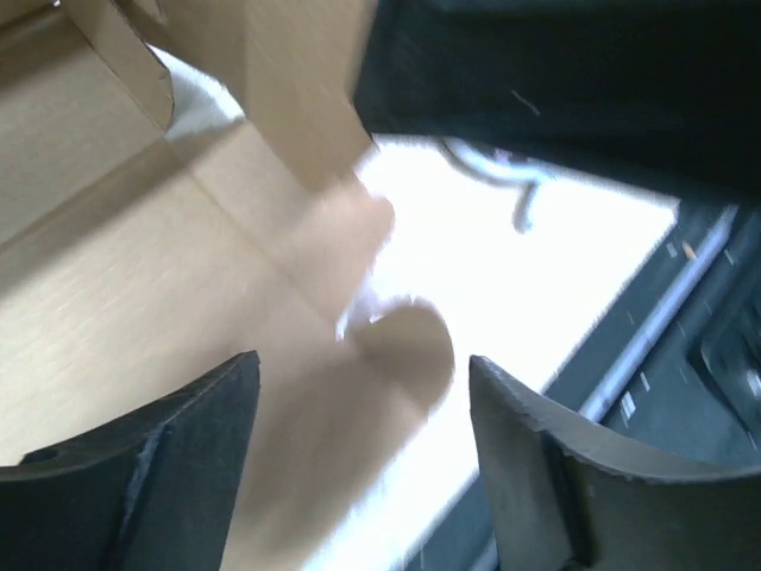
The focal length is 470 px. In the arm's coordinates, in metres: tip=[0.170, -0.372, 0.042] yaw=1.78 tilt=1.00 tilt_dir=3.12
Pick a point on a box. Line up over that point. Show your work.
Box: at (159, 256)
Spot straight below the gripper: (337, 362)
Error right in the image ≈ -0.064 m
Error up in the image ≈ 0.036 m
Image right, in the arm's axes = (cos(yaw), sin(yaw)) = (cos(1.78), sin(1.78)) = (-0.208, 0.978)
Image up, in the arm's axes = (-sin(yaw), cos(yaw)) = (-0.978, -0.208)
Move = error right · image right + error up · image up = -0.064 · (-0.208, 0.978) + 0.036 · (-0.978, -0.208) = (-0.022, -0.070) m
Goal = tip + move = (0.170, -0.372) + (-0.022, -0.070) = (0.148, -0.442) m
Distance to move = √((-0.022)² + (-0.070)²) = 0.073 m
Lined up before moving (within 0.02 m)? 0.073 ≥ 0.02, so no
